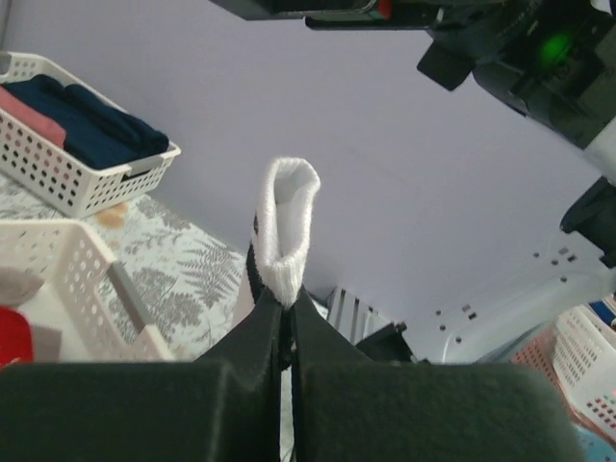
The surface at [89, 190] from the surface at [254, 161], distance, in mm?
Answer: 280 mm
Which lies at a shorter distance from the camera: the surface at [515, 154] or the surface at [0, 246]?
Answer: the surface at [0, 246]
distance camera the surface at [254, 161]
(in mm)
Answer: 706 mm
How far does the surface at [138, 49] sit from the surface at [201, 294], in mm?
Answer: 423 mm
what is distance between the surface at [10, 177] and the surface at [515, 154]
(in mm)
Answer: 719 mm
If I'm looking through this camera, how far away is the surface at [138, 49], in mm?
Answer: 669 mm
